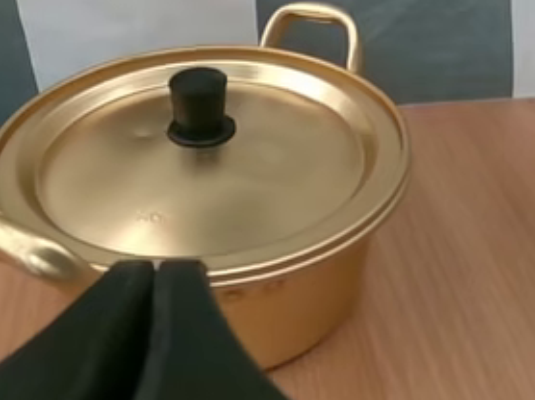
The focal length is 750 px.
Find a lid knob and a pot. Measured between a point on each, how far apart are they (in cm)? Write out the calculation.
Lid knob: pixel (199, 87), depth: about 30.3 cm
Pot: pixel (251, 160), depth: about 29.7 cm
Difference across the image: about 3.6 cm
Depth difference = 30.3 - 29.7 = 0.6 cm
Distance = sqrt(difference across the image^2 + depth difference^2) = sqrt(3.6^2 + 0.6^2) = 3.6 cm
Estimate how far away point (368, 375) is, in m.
0.286
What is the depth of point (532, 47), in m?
0.468
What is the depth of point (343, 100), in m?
0.335
